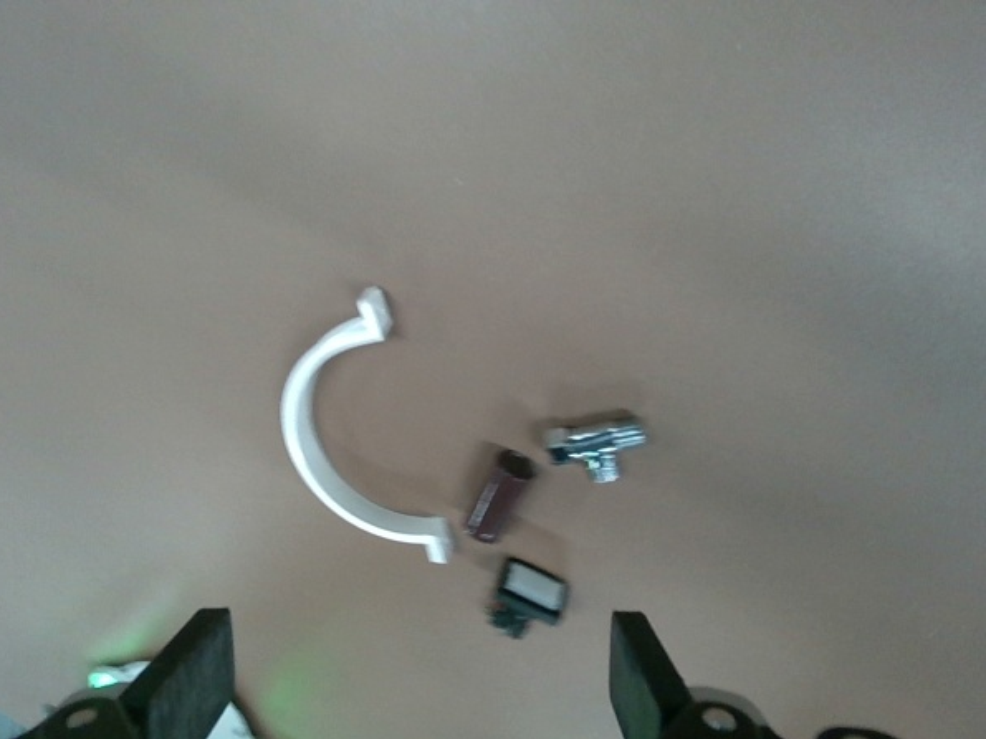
If the gripper needs to retreat from the white curved clip at (300, 427), does it go left or right from the camera's viewpoint?

right

Going left to right through the image, is the white curved clip at (300, 427) the first of the brown block at (498, 493) and the white curved clip at (300, 427) you would count?

yes

If a banner gradually covered the image from the top down, which of the white curved clip at (300, 427) or the small black switch at (531, 592) would be hidden first?

the white curved clip

If a rail moved the gripper sideways until it reached the small black switch at (531, 592), would it carry the gripper right or left in the camera image?

right

